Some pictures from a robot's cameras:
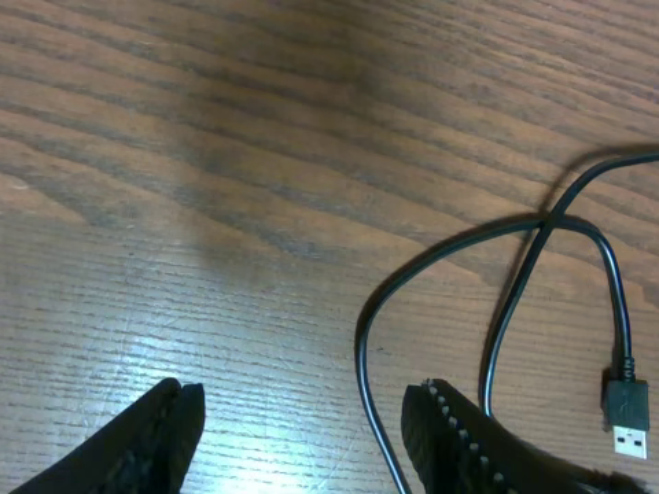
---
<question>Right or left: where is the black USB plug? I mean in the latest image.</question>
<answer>right</answer>
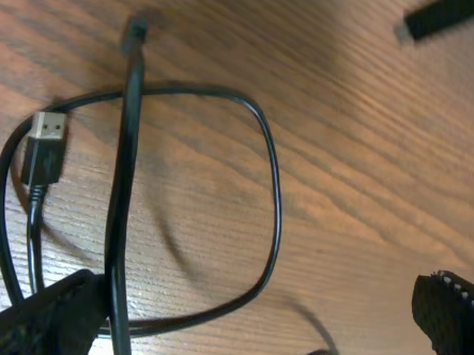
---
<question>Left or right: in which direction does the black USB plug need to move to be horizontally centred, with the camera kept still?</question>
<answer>right</answer>
